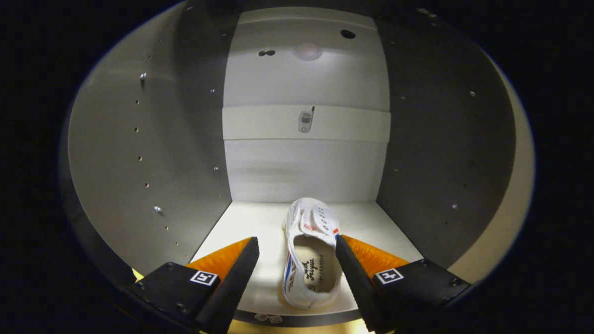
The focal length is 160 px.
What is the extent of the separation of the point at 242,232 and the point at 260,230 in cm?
3.3

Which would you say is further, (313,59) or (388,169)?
(388,169)

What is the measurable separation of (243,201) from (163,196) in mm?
233

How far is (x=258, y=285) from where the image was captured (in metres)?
0.151

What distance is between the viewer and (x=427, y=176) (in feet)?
0.632

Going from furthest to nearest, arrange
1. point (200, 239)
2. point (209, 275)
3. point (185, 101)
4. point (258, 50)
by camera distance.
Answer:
point (258, 50), point (200, 239), point (185, 101), point (209, 275)

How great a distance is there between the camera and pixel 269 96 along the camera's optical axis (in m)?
0.284

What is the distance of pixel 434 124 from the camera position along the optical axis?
0.168 metres

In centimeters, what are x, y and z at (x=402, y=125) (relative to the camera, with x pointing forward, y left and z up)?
(25.2, -19.7, 9.1)

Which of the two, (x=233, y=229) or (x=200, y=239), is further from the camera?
(x=233, y=229)

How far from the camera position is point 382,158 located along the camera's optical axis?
324mm

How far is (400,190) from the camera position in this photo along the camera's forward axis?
0.266m

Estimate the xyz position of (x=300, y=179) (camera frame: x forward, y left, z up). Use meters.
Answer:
(0.344, -0.007, -0.029)

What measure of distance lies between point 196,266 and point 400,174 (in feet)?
1.098

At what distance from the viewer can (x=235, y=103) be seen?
0.942 ft

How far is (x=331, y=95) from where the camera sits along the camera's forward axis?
11.16 inches

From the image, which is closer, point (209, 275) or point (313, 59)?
point (209, 275)

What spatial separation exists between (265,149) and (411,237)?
1.106 ft

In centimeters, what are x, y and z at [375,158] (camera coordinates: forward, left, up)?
(32.5, -16.8, 2.2)

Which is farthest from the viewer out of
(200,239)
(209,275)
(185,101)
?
(200,239)

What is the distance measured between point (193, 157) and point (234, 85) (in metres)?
0.184

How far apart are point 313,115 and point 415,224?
0.965ft

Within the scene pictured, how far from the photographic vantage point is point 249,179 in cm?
34.4
